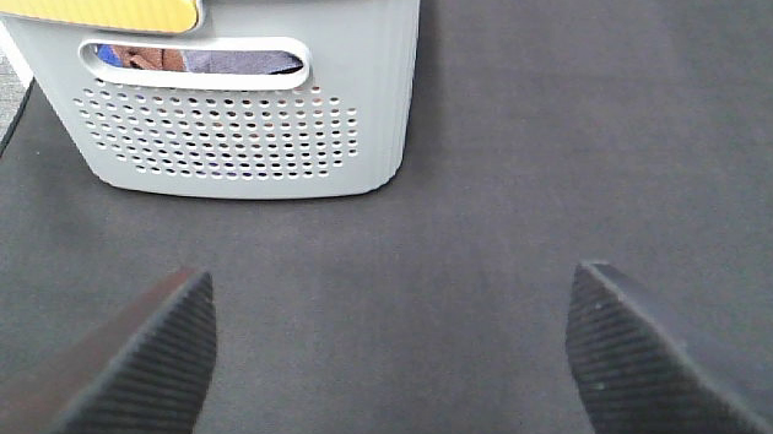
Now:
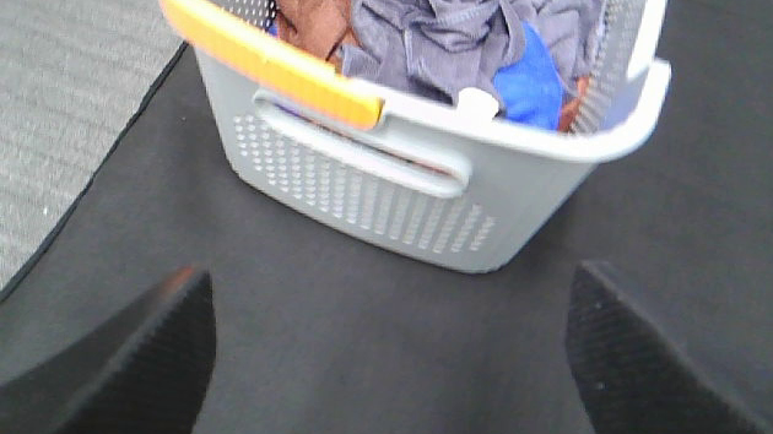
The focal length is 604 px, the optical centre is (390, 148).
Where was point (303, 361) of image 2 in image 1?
[225, 321]
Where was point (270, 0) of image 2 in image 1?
hidden
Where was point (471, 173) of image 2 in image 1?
[309, 49]
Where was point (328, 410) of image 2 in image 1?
[262, 354]
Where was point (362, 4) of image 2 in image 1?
out of view
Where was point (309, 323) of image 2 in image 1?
[221, 287]
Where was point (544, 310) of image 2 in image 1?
[442, 203]
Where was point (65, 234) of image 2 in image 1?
out of view
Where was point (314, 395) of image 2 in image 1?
[245, 346]
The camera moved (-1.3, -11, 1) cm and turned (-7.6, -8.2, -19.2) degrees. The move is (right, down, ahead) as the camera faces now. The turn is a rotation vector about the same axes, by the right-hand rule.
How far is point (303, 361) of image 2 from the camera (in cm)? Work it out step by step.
Match in image 1: (225, 321)
Lens distortion: small
Corrected for the turn = (225, 321) rotated by (7.6, 8.2, 19.2) degrees = (284, 188)
Parallax in y = 188 − 361 = -173 px
Pixels from centre = 188 − 148 = 40 px
Depth = (focal length × move down − pixels from centre × move ahead) / parallax = (604 × (-11) − 40 × 1) / (-173) = (-6644 − 40) / (-173) = -6684 / (-173) = 38.6 cm
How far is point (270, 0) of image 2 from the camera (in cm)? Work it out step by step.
Match in image 1: hidden, so can't triangulate
Depth ≈ 47.2 cm
